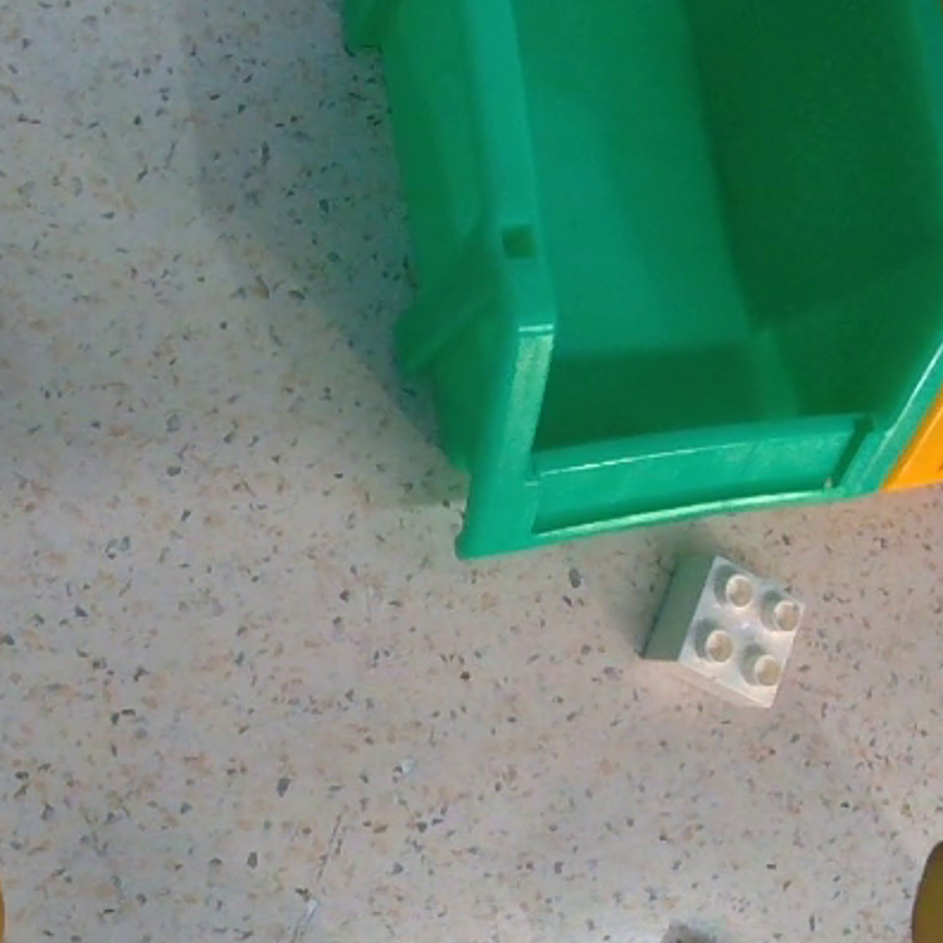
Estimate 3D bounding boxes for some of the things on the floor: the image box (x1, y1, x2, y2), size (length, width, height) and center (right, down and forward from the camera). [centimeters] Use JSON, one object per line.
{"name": "white toy brick", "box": [643, 555, 805, 707], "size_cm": [3.5, 3.2, 2.3], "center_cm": [6.8, 4.4, 25.5]}

